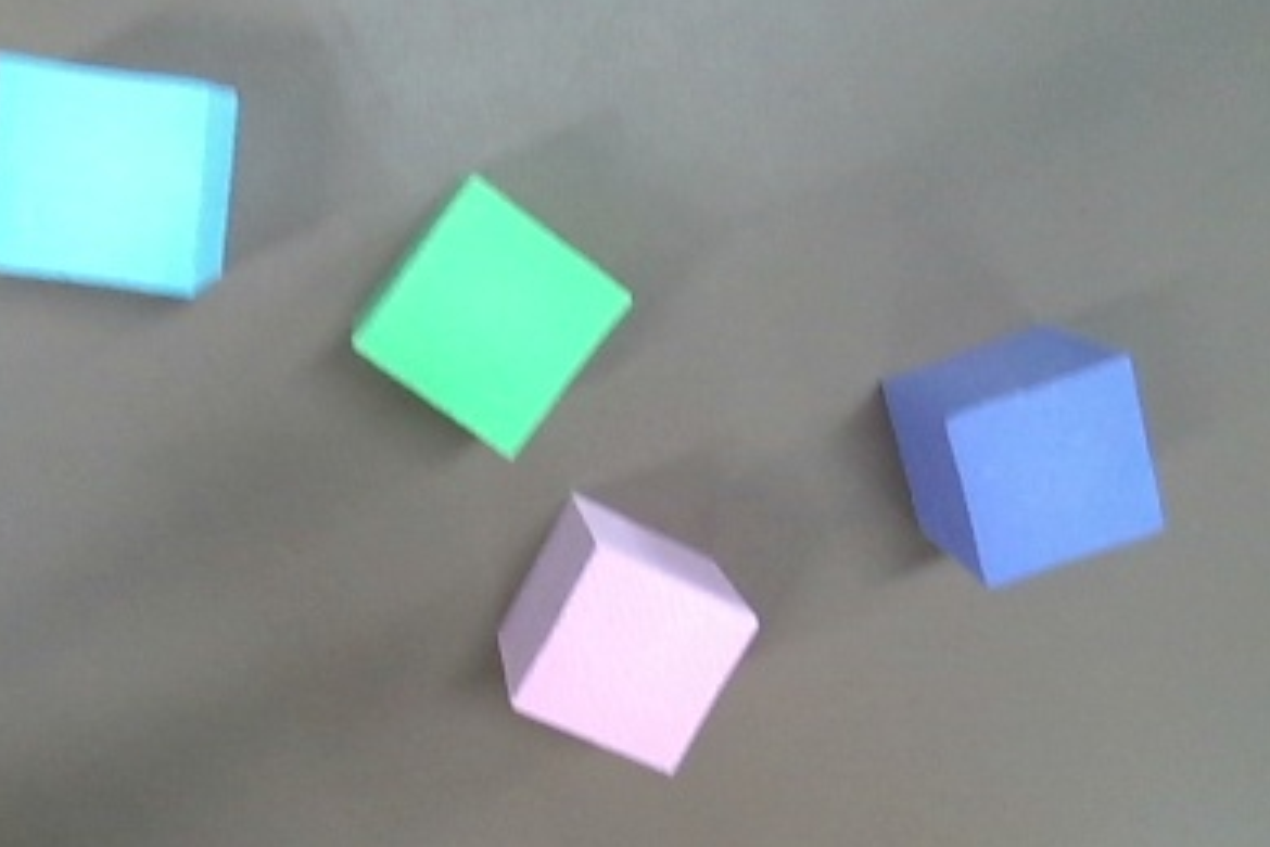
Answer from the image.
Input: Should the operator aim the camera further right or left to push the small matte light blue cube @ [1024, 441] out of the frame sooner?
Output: left
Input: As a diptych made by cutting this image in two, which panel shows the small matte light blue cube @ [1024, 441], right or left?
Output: right
